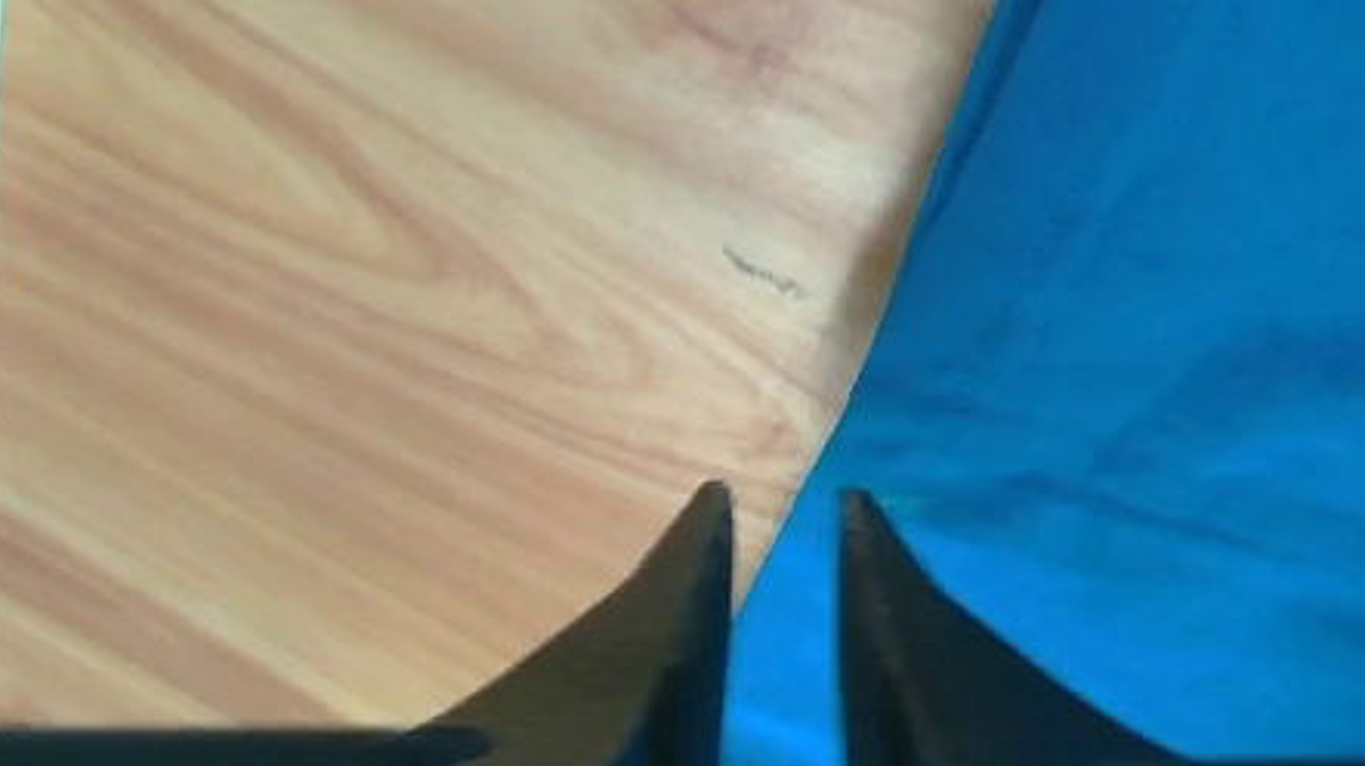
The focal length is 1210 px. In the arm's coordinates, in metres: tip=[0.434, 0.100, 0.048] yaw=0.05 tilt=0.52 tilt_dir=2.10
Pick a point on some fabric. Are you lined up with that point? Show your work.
Fabric: at (1310, 390)
Going straight down, the gripper lands at: (844, 407)
Offset right in the image ≈ 0.063 m
Offset up in the image ≈ 0.012 m
Image right, in the arm's axes = (cos(yaw), sin(yaw)) = (cos(0.05), sin(0.05)) = (0.999, 0.050)
Image up, in the arm's axes = (-sin(yaw), cos(yaw)) = (-0.050, 0.999)
Move = offset right · image right + offset up · image up = 0.063 · (0.999, 0.050) + 0.012 · (-0.050, 0.999) = (0.062, 0.015) m
Target = tip + move = (0.434, 0.100) + (0.062, 0.015) = (0.496, 0.115) m
Length of the move = √(0.062² + 0.015²) = 0.064 m
Lined up (within 0.02 m)? 0.064 ≥ 0.02, so no
